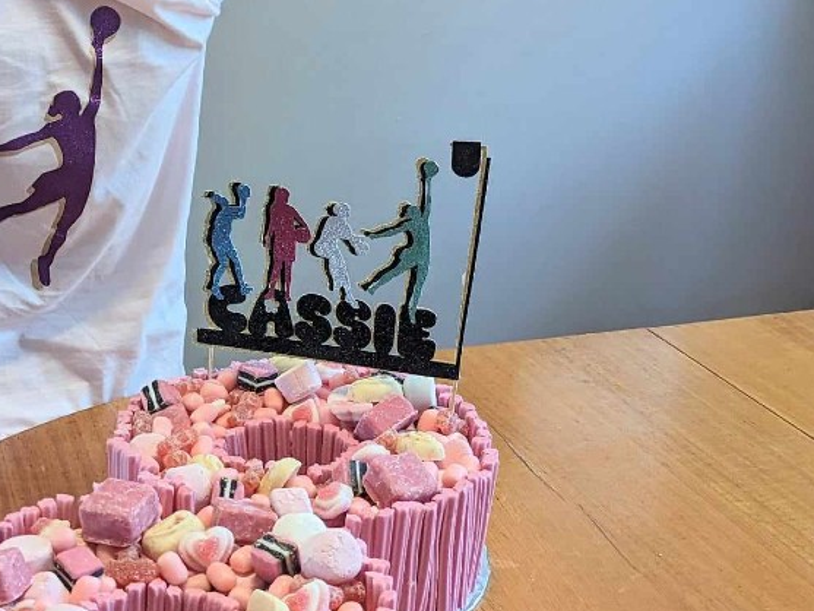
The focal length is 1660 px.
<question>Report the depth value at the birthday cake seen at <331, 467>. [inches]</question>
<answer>It's roughly 36.9 in from the lens.</answer>
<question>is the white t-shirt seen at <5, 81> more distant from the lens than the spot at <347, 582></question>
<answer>yes</answer>
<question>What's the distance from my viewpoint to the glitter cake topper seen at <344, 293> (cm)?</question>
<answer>Approximately 101.3 cm.</answer>
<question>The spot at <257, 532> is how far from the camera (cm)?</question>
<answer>Looks like 87.8 cm.</answer>
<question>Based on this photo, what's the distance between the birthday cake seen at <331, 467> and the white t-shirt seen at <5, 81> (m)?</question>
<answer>Just about 0.315 m.</answer>
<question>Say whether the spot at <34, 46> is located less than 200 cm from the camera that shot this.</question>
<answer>yes</answer>
